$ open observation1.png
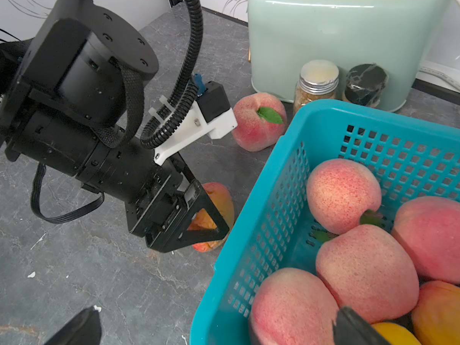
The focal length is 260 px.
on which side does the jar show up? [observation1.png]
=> Right.
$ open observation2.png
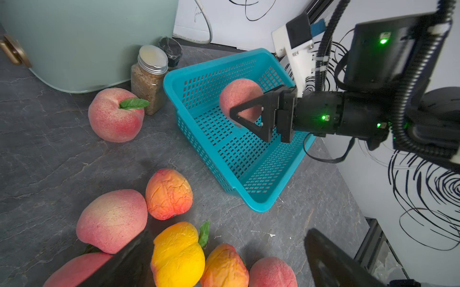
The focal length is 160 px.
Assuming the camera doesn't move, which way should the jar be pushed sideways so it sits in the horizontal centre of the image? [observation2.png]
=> Right.
